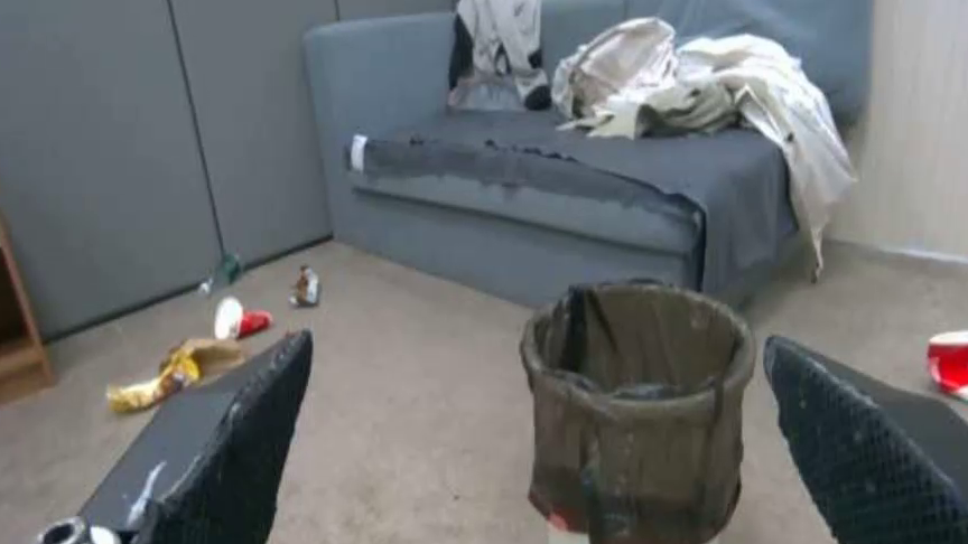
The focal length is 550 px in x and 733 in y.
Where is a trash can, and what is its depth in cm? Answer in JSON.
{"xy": [661, 504], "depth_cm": 52.3}
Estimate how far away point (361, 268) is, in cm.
176.6
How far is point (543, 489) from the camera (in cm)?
60.5
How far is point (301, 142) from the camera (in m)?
1.928
